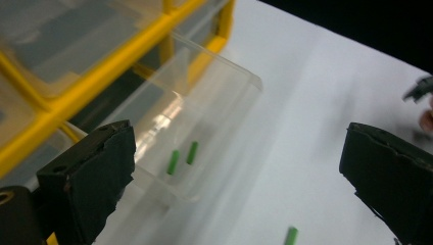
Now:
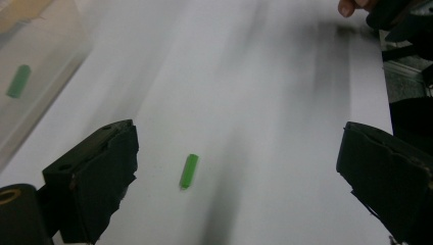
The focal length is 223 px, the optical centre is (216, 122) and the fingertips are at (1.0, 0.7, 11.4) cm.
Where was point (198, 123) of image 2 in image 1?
[297, 201]
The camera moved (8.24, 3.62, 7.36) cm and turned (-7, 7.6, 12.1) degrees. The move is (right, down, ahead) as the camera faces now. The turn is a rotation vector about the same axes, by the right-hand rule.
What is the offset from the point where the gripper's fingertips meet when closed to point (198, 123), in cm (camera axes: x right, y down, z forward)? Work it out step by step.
In image 1: (297, 201)
Lens distortion: small
With the camera's turn undone = (297, 201) rotated by (7, -7.6, -12.1) degrees = (274, 155)
Disparity in x = 274 - 198 = 76 px
Pixels from centre = 274 - 216 = 58 px
Depth = (focal length × move right - pixels from centre × move ahead) / disparity = (223 × 8.24 - 58 × 7.36) / 76 = (1837.52 - 426.88) / 76 = 1410.64 / 76 = 18.6 cm
Right of the camera = (x - centre x) × depth / focal length = (198 - 216) × 18.6 / 223 = -1.5 cm
Down from the camera = (y - centre y) × depth / focal length = (123 - 122) × 18.6 / 223 = 0.1 cm
From the fingertips = (right, down, depth) - fingertips = (-1.5, 0.1, 18.6) - (1.0, 0.7, 11.4) = (-2.5, -0.6, 7.2) cm
Between the fingers? no
